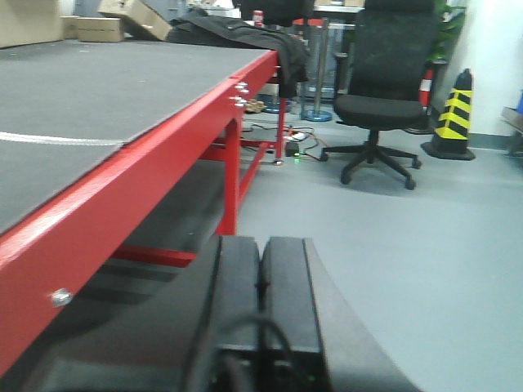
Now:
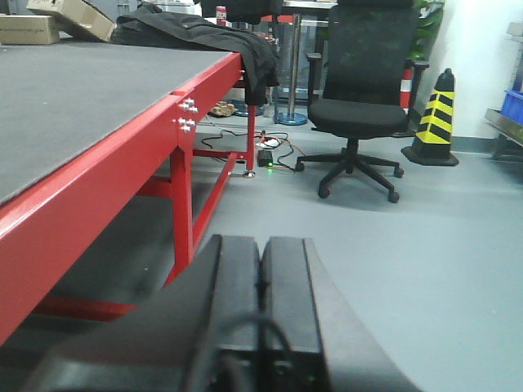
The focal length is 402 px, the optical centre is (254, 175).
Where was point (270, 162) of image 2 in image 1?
[297, 153]
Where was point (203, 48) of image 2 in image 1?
[245, 46]
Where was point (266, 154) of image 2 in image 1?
[293, 146]
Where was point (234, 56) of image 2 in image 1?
[272, 53]
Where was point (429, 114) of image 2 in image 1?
[447, 111]
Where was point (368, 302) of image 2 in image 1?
[382, 266]
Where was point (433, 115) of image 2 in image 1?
[451, 112]
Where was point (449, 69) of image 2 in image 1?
[468, 69]
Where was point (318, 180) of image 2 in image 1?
[341, 168]
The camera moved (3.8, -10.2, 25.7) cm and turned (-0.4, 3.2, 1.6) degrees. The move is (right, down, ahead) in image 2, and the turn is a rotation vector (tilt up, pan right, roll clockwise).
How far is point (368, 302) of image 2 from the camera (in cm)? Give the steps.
Same point in image 1: (382, 266)
Lens distortion: small
With the camera's turn undone = (382, 266) rotated by (0.4, -3.2, -1.6) degrees = (360, 258)
Shift in y = 258 - 302 = -44 px
Pixels from centre = 258 - 175 = 83 px
Depth = (focal length * move down - pixels from centre * move ahead) / shift = (402 * (-10.2) - 83 * 25.7) / (-44) = (-4100.4 - 2133.1) / (-44) = -6233.5 / (-44) = 141.7 cm
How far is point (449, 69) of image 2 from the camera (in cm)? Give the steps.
Same point in image 1: (468, 69)
Lens distortion: small
With the camera's turn undone = (468, 69) rotated by (0.4, -3.2, -1.6) degrees = (437, 63)
Shift in x = 437 - 449 = -12 px
Pixels from centre = 437 - 254 = 183 px
Depth = (focal length * move right - pixels from centre * move ahead) / shift = (402 * 3.8 - 183 * 25.7) / (-12) = (1527.6 - 4703.1) / (-12) = -3175.5 / (-12) = 264.6 cm
